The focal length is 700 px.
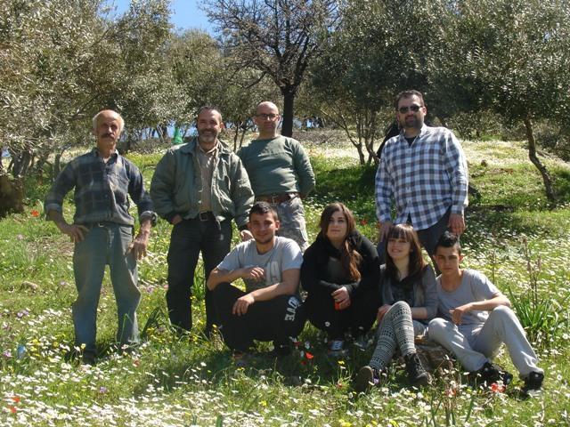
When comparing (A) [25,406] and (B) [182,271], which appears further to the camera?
(B) [182,271]

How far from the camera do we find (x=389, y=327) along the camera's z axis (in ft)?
18.3

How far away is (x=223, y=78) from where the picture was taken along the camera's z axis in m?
27.6

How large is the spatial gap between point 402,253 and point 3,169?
10.1 m

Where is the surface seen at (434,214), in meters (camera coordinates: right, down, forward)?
(1.38, 0.01, 6.44)

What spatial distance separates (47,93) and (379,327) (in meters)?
10.8

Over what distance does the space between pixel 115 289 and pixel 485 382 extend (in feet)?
10.8

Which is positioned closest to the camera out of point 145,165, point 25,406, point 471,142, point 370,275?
point 25,406

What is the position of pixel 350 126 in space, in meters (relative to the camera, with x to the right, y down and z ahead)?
(2.92, -3.88, 31.12)

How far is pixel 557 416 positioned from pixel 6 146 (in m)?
9.34

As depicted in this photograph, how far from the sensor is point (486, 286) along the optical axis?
5.79 m

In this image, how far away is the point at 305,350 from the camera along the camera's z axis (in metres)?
6.16

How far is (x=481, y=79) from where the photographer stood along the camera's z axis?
48.3ft

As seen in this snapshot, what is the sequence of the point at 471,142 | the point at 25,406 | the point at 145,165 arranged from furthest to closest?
the point at 471,142, the point at 145,165, the point at 25,406

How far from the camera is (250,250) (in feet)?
20.6

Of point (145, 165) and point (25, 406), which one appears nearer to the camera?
point (25, 406)

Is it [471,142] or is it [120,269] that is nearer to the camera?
[120,269]

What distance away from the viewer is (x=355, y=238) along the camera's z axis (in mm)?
6176

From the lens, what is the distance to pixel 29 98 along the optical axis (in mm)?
12094

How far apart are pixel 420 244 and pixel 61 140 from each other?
48.5 ft

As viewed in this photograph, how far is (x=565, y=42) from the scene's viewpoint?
15.0 m

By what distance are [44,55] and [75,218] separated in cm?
836

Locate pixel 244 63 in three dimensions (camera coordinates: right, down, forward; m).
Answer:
(-1.21, -4.49, 20.84)
